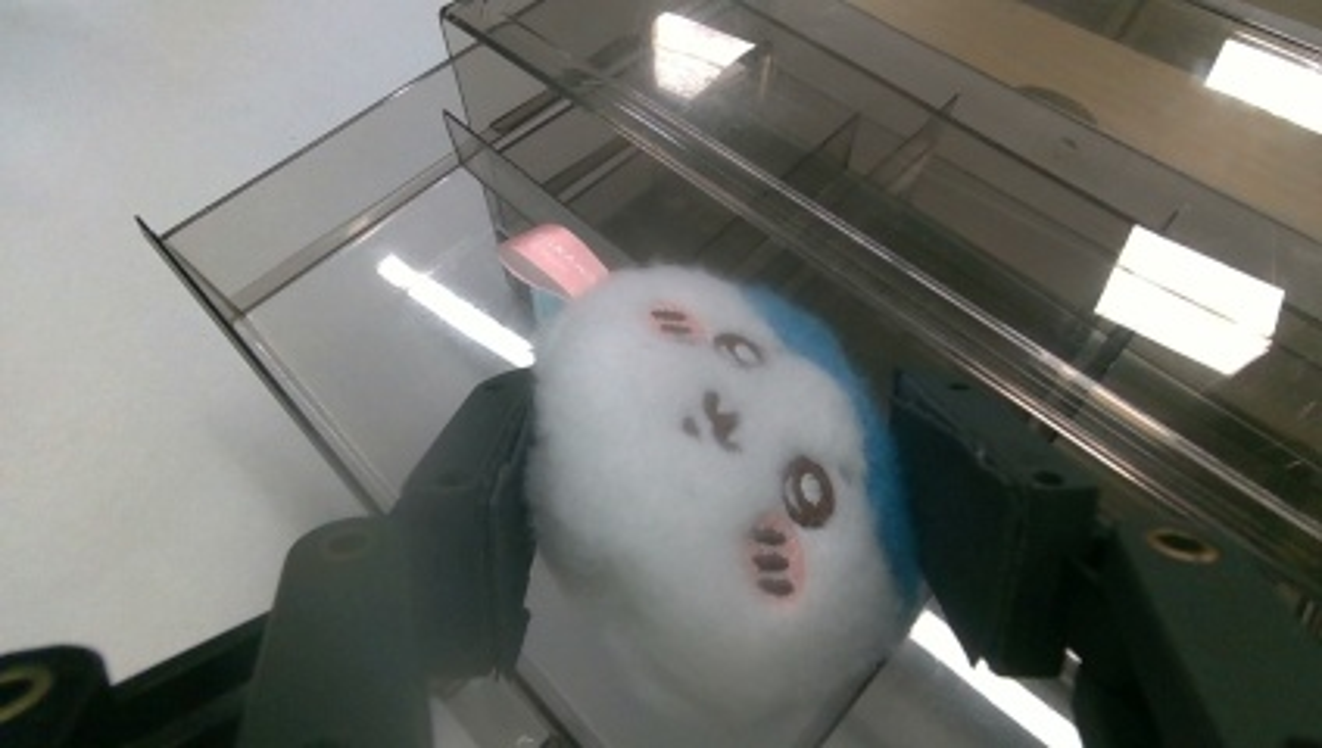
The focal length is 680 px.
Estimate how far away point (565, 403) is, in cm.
9.3
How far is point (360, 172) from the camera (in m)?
0.15
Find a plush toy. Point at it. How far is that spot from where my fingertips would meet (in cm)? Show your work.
Where the fingertips would meet: pixel (713, 413), depth ≈ 11.2 cm
Plush toy: pixel (721, 522), depth ≈ 8.7 cm
Ahead = object depth − fingertip depth = 8.7 − 11.2 = -2.5 cm
Right of the fingertips ≈ -0.1 cm
Down from the fingertips ≈ 1.2 cm
Straight-line distance = √(ahead² + right² + down²) = √((-2.5)² + (-0.1)² + 1.2²) = 2.8 cm
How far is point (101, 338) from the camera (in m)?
0.23
